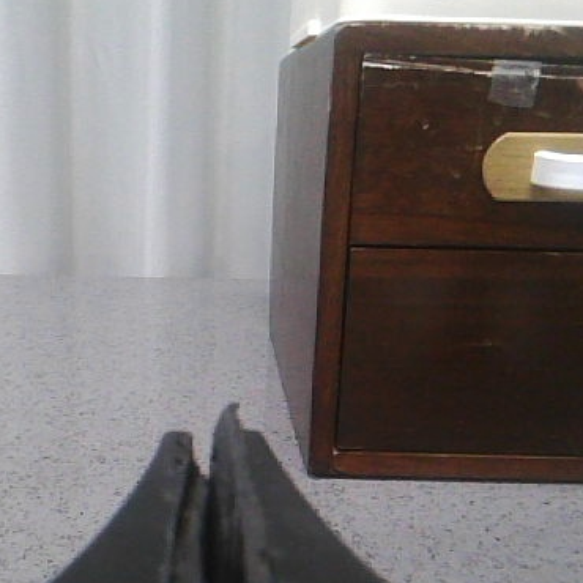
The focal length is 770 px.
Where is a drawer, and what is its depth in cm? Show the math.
Position in the image: (478, 352)
Endpoints: (526, 454), (530, 253)
Apparent size = sqrt((530 - 526)^2 + (454 - 253)^2) = 201 px
Actual size ≈ 10.0 cm
Distance from the camera = focal length * actual size / apparent size = 770 * 10.0 / 201 = 38.3 cm
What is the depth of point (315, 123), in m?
0.376
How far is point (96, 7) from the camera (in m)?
0.735
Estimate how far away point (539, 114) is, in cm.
33.5
